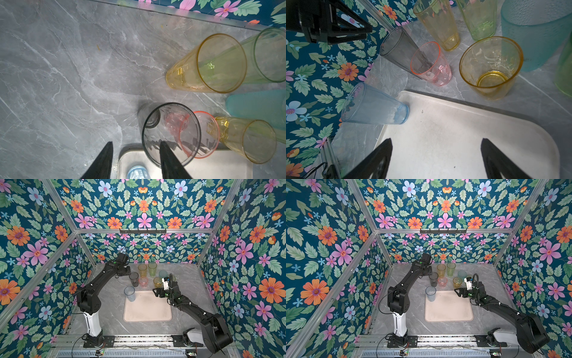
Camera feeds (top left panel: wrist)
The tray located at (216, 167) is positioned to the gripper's right.
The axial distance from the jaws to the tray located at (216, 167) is 3.9 in.
